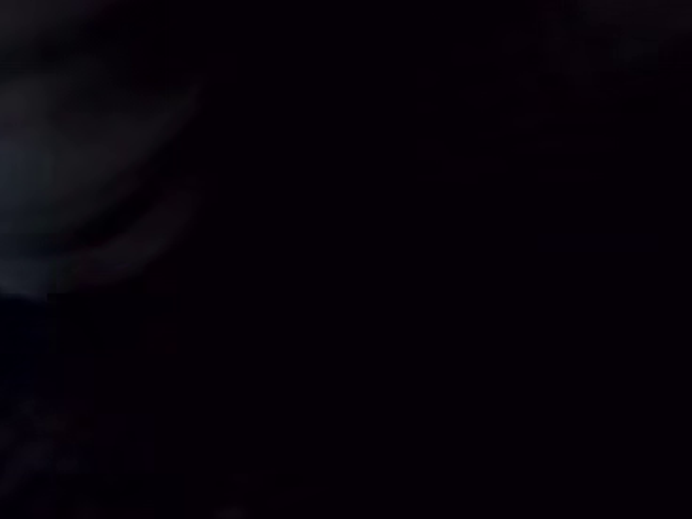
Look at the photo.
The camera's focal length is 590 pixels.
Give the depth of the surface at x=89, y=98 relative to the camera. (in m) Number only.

0.073

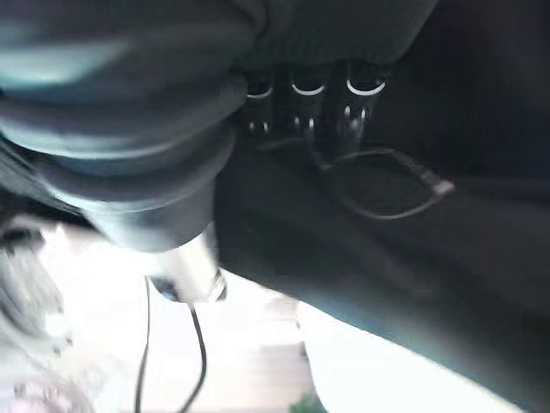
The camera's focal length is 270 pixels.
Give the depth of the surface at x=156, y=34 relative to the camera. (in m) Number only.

0.033

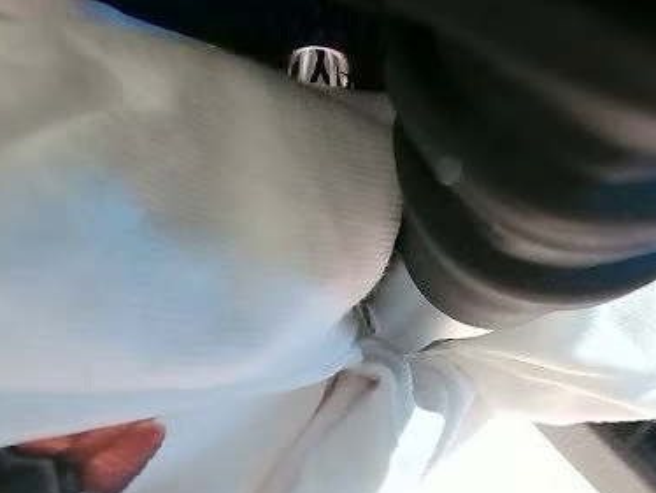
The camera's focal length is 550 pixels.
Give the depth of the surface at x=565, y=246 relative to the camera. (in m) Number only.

0.068

